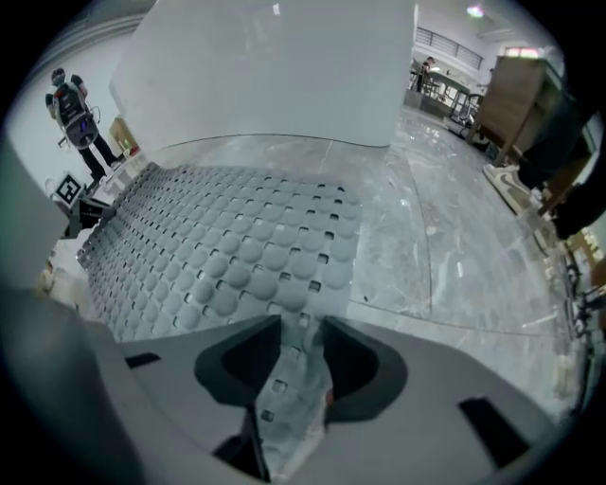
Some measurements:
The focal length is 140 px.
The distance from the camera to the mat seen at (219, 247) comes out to 13.8 centimeters.
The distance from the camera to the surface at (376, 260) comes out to 13.3 centimeters.
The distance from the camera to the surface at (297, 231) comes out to 14.7 centimeters.
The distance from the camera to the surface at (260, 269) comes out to 12.6 centimeters.
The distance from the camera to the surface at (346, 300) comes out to 11.2 centimeters.
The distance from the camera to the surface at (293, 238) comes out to 14.4 centimeters.
